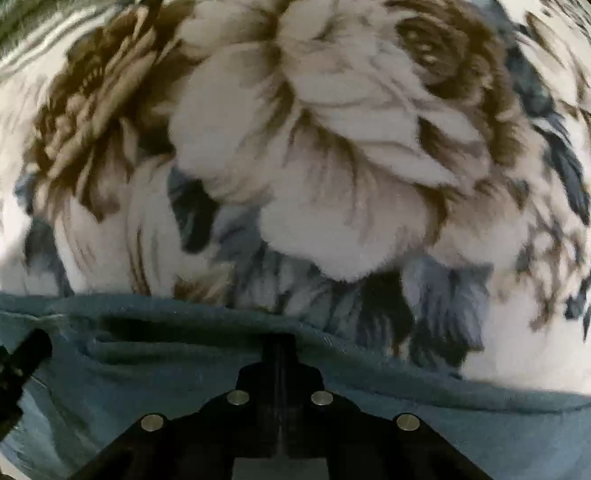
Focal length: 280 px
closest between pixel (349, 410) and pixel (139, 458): Pixel (139, 458)
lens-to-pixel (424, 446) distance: 4.9 centimeters
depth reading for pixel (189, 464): 4.3 centimeters
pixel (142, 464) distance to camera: 3.8 centimeters
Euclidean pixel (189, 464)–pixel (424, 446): 5.7 centimeters
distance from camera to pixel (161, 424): 5.3 centimeters
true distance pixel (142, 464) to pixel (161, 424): 1.5 centimeters
